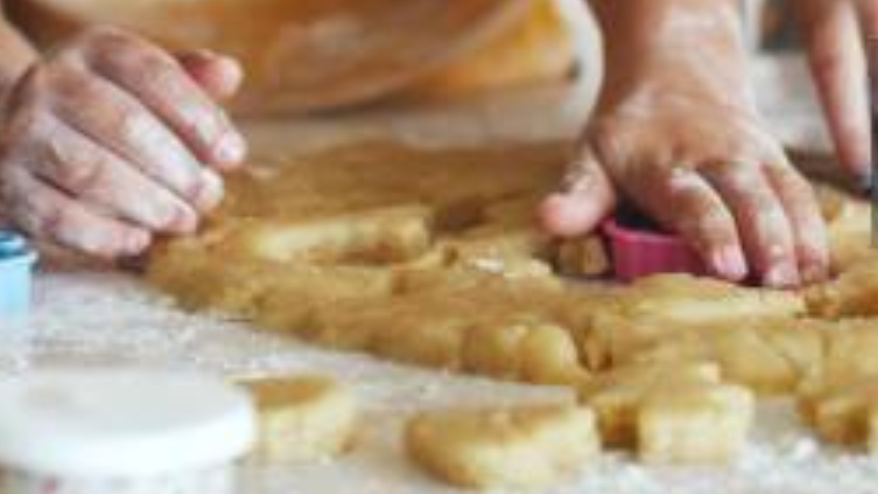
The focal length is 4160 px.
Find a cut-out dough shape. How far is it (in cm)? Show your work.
Location: (501, 446)
Endpoints: (404, 446), (596, 443)
Apparent size = sqrt((596 - 404)^2 + (446 - 443)^2) = 192 px
True size ≈ 5.8 cm
Depth = focal length * true size / apparent size = 4160 * 5.8 / 192 = 125.7 cm
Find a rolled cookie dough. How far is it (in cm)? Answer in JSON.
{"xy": [540, 324], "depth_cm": 136.1}
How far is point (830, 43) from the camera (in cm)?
157.7
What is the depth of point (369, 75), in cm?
187.0
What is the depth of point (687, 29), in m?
1.593
